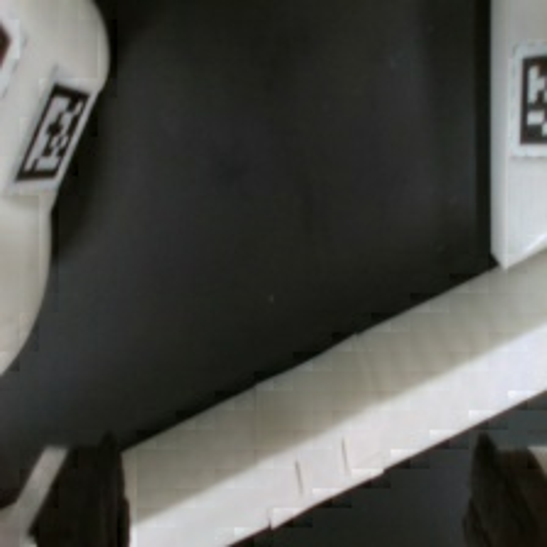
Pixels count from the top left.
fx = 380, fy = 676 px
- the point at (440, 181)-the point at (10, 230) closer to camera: point at (10, 230)
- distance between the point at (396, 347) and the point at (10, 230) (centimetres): 14.8
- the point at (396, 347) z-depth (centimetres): 17.5
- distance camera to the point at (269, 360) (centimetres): 18.4
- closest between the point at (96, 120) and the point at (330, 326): point at (96, 120)
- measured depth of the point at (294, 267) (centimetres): 17.3
